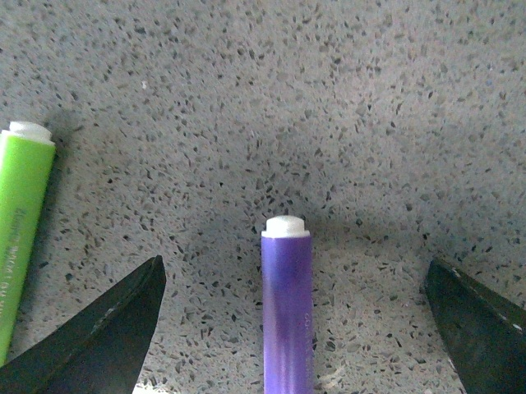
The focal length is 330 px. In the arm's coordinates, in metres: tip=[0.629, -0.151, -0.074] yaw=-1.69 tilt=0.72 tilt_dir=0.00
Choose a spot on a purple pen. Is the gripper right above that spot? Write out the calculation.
Purple pen: pixel (285, 240)
Going straight down, the gripper lands at: (291, 270)
Gap right in the picture ≈ -0.001 m
Gap up in the picture ≈ 0.009 m
Picture right, in the arm's axes = (cos(yaw), sin(yaw)) = (cos(-1.69), sin(-1.69)) = (-0.119, -0.993)
Picture up, in the arm's axes = (-sin(yaw), cos(yaw)) = (0.993, -0.119)
Move = gap right × picture right + gap up × picture up = -0.001 × (-0.119, -0.993) + 0.009 × (0.993, -0.119) = (0.009, 0.000) m
Target = tip + move = (0.629, -0.151) + (0.009, 0.000) = (0.638, -0.151) m
Distance to move = √(0.009² + 0.000²) = 0.009 m
Lined up (within 0.02 m)? 0.009 < 0.02, so yes
